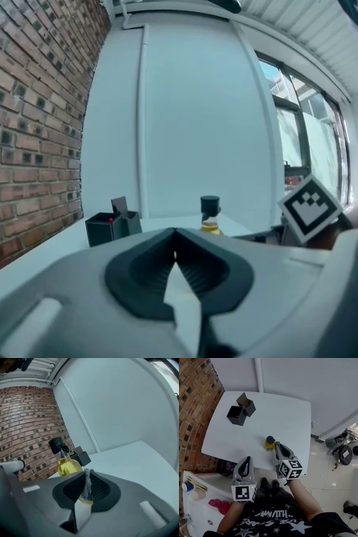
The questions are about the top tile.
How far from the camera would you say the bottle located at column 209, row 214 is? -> About 19.9 cm from the camera.
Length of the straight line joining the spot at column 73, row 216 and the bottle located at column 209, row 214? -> About 72.0 cm, straight-line.
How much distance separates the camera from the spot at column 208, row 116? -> That's 66.7 cm.
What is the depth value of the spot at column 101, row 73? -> Close to 55.9 cm.
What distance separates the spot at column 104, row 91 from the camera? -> Roughly 57.5 cm from the viewpoint.
